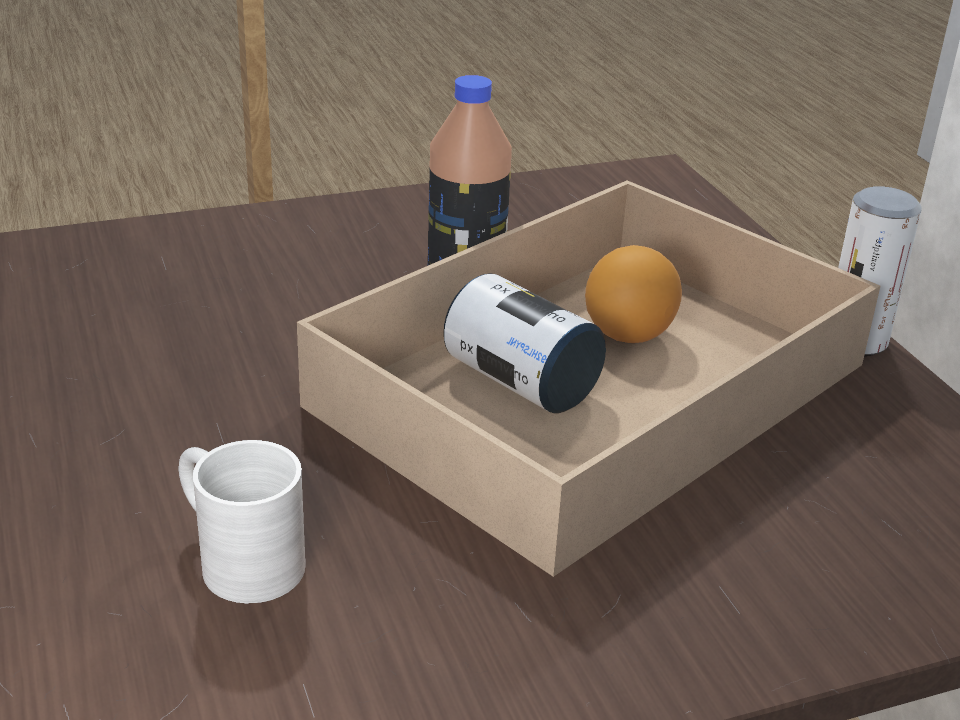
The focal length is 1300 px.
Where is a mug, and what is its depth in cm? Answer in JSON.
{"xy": [247, 533], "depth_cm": 77.7}
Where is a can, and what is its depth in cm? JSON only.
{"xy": [881, 251], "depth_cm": 102.6}
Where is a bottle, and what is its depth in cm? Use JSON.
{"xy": [468, 174], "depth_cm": 107.0}
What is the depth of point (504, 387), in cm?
101.7
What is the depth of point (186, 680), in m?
0.751
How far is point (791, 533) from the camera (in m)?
0.885
